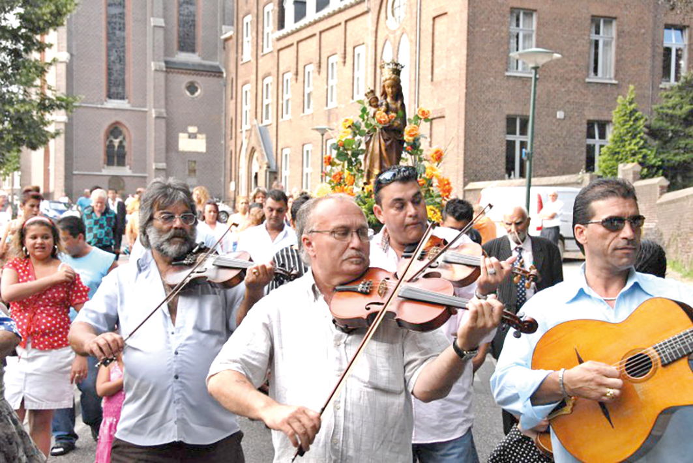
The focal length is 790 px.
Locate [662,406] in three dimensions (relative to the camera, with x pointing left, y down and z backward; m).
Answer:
(-1.04, 0.58, -2.63)

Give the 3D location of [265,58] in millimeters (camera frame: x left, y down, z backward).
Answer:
(4149, -8900, -40750)

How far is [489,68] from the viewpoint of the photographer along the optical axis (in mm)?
25031

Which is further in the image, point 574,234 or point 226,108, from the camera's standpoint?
point 226,108

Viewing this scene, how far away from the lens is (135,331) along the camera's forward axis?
3527 millimetres

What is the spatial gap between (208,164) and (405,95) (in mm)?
25307

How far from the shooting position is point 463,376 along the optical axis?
3.80 m

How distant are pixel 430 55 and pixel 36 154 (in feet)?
117

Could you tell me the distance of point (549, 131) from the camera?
83.1ft

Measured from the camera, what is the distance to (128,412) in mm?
3619

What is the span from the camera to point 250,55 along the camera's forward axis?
42969 mm

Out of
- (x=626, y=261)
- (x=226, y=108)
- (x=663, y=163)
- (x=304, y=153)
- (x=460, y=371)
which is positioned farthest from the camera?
(x=226, y=108)

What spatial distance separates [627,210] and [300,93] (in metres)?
34.5

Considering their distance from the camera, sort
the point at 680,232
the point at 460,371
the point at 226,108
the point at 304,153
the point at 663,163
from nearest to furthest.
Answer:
the point at 460,371 → the point at 680,232 → the point at 663,163 → the point at 304,153 → the point at 226,108

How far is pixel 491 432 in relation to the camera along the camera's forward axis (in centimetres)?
651

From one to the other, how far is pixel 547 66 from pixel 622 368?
23712mm

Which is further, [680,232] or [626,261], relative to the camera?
[680,232]

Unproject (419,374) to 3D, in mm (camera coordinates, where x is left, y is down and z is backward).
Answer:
(-236, 463, -2564)

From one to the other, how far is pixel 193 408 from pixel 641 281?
1988 millimetres

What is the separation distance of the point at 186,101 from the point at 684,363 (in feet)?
165

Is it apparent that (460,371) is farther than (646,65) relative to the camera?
No

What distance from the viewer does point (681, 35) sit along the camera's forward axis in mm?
26578

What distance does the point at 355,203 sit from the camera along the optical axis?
2.89m
